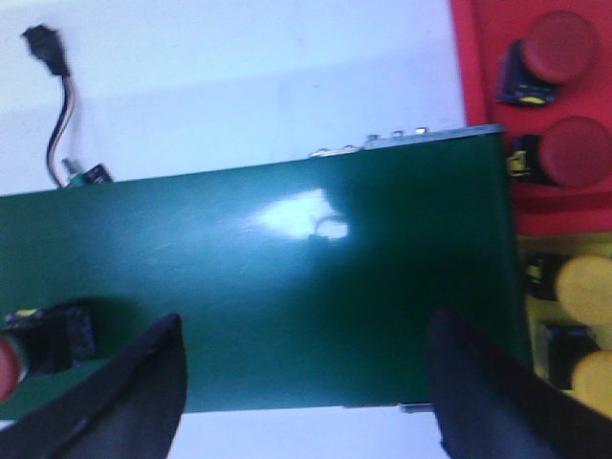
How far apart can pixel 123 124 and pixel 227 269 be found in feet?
0.521

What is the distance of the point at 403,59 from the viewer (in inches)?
13.28

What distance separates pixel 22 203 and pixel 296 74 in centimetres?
20.1

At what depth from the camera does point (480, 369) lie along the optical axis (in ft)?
0.279

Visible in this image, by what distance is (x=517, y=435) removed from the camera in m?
0.071

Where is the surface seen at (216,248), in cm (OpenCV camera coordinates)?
(-5.2, 1.8, 28.2)

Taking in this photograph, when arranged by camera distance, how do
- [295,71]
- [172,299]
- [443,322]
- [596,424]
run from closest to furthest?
1. [596,424]
2. [443,322]
3. [172,299]
4. [295,71]

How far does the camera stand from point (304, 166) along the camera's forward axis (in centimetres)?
27.6

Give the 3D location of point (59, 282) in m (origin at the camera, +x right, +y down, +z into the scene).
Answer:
(-0.150, 0.039, 0.293)

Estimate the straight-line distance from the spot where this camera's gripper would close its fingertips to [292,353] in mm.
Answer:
170

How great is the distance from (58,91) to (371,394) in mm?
320

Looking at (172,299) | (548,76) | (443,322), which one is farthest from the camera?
(172,299)

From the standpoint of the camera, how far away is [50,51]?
0.358 meters

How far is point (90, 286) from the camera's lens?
0.291 m

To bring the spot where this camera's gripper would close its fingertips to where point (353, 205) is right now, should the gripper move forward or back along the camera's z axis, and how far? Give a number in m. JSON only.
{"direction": "forward", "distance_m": 0.156}

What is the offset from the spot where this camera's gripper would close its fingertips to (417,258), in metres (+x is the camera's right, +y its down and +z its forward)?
(0.062, -0.009, 0.153)

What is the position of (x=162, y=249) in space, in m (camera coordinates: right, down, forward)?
(-0.085, 0.018, 0.286)

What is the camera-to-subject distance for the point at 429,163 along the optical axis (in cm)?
26.7

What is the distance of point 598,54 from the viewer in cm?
32.0

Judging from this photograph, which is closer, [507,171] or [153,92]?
[507,171]

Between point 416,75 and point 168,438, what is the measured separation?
0.299 metres

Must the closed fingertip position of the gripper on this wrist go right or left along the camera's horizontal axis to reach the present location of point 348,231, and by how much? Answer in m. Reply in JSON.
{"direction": "right", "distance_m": 0.024}

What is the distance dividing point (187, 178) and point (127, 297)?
0.269 feet

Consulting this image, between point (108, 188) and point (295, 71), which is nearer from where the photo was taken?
point (108, 188)

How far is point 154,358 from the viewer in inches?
3.63

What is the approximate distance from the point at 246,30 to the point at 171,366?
30.3 centimetres

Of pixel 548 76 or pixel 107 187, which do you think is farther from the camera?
pixel 107 187
